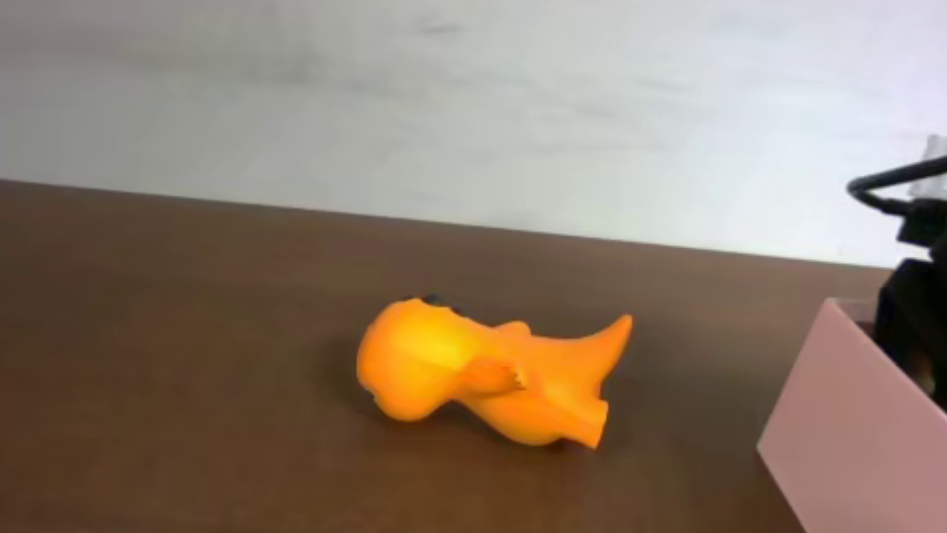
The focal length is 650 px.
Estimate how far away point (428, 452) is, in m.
0.350
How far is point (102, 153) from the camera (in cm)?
60.0
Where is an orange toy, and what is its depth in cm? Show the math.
Location: (524, 379)
Endpoints: (359, 360), (600, 382)
Size in the image = √((600 − 359)² + (382 − 360)²) = 242 px
Real size ≈ 12.7 cm
Distance = focal length × real size / size in the image = 650 × 12.7 / 242 = 34.1 cm
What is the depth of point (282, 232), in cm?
56.7
